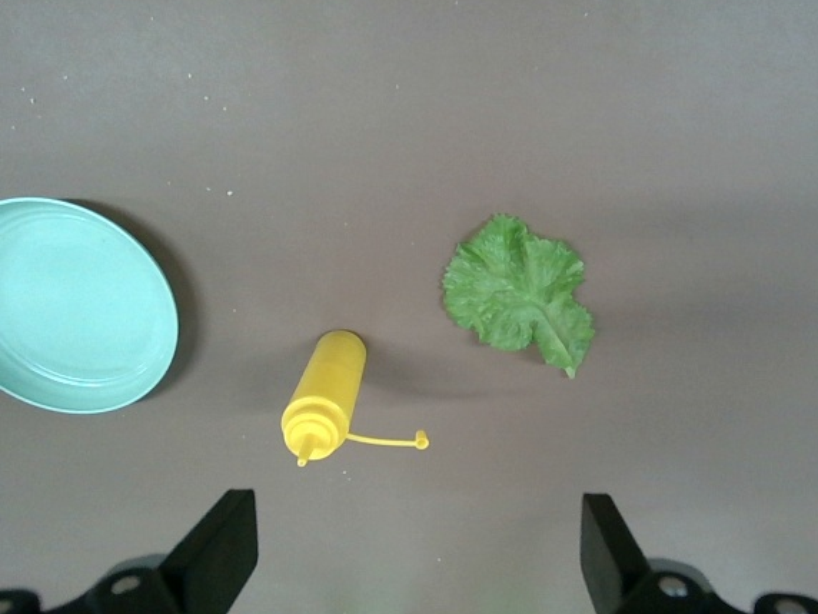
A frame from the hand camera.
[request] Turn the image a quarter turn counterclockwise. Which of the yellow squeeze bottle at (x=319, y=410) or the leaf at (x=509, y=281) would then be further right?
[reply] the yellow squeeze bottle
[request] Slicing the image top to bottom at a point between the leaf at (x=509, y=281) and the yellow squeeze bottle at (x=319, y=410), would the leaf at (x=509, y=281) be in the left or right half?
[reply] right
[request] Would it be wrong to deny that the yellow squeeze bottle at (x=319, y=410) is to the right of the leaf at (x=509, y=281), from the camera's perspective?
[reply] no
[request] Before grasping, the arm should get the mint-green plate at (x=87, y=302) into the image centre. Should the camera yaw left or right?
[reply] left
